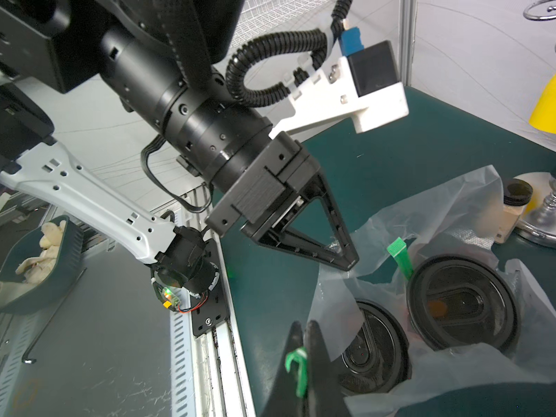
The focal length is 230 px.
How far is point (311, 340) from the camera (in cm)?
7.9
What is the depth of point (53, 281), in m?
0.572
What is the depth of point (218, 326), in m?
0.443
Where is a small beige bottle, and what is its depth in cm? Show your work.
Position in the image: (512, 212)
Opposite edges: (511, 233), (519, 179)
Size in pixels = √((519 - 511)² + (233 - 179)²) = 55 px
True size ≈ 8.5 cm
Depth = focal length × true size / size in pixels = 230 × 8.5 / 55 = 35.5 cm
